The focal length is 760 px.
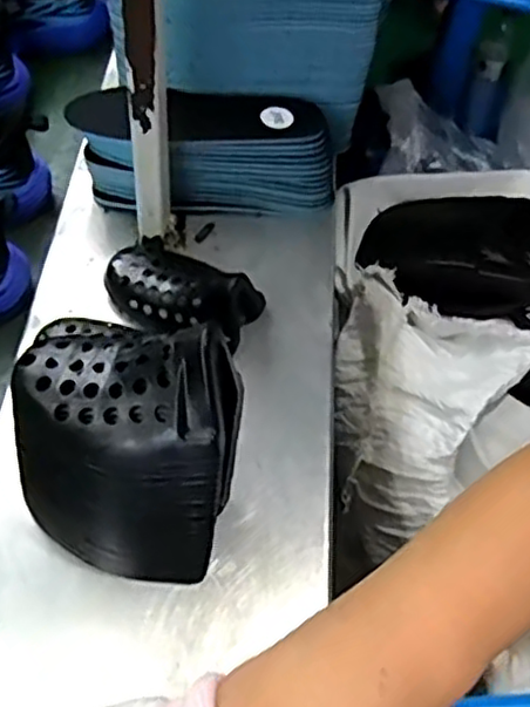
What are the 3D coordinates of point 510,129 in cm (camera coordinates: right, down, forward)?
(43.4, -39.7, 137.6)

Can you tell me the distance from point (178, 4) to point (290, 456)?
344 mm

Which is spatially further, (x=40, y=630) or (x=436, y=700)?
(x=40, y=630)

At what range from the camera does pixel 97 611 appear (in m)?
0.46

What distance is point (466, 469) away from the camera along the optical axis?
2.302 feet

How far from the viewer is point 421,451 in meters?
0.67

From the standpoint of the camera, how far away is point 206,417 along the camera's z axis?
40.1 centimetres

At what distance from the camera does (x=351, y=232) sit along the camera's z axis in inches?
31.79

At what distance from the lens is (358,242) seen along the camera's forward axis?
786 mm

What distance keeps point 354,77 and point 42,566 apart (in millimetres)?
458

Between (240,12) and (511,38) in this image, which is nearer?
(240,12)

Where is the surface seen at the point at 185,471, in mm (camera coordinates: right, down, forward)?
(-43, 64, 408)

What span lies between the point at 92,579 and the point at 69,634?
0.04m

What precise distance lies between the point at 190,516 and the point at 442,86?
1.23 metres

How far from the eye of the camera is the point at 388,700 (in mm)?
252

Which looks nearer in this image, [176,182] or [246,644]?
[246,644]

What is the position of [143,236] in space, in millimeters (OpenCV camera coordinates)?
(-99, -96, 617)

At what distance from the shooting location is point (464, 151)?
1.06m

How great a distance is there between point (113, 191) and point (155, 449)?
31.7 centimetres

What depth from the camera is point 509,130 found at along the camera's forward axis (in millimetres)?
1378

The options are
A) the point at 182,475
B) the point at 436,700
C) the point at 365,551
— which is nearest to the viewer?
the point at 436,700

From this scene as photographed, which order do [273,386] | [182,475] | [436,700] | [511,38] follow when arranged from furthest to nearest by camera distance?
[511,38] > [273,386] > [182,475] > [436,700]

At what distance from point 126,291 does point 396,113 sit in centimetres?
64.6
